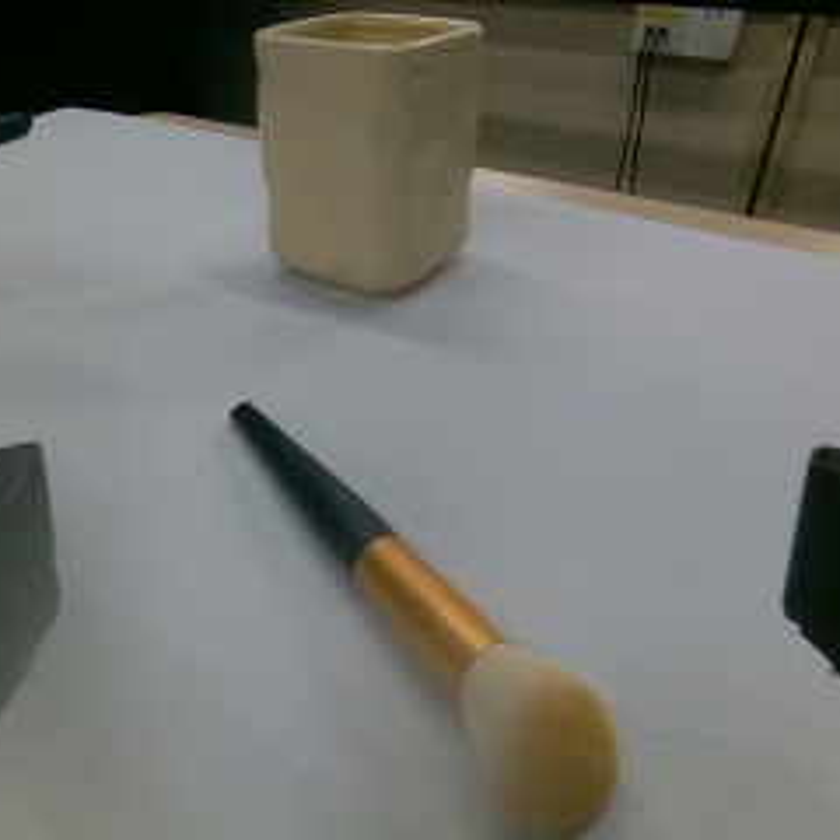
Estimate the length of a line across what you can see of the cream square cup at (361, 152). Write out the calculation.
Physical size ≈ 9.5 cm
Edge pixels: (264, 152), (474, 152)
Size in the image = 474 − 264 = 210 px
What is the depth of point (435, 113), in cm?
31.7
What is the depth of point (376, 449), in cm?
25.9
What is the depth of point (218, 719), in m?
0.175
